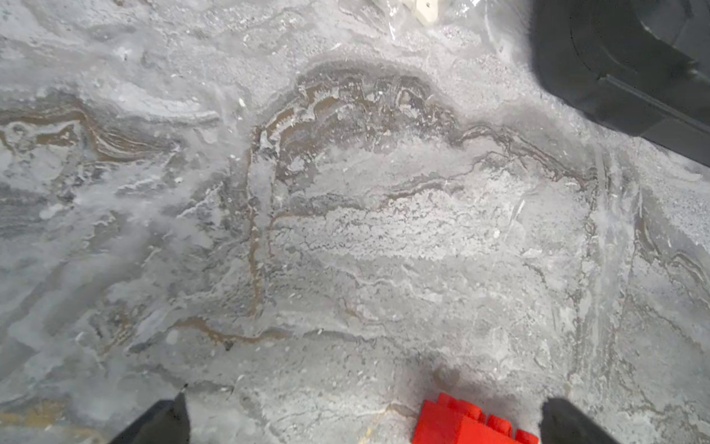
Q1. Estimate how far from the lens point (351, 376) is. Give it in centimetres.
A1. ~17.0 cm

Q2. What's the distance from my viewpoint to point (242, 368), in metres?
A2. ~0.156 m

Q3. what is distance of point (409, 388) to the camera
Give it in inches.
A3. ~7.0 in

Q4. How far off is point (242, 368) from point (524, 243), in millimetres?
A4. ~163 mm

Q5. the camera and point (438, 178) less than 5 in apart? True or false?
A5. false

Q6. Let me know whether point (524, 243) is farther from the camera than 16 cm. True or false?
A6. true

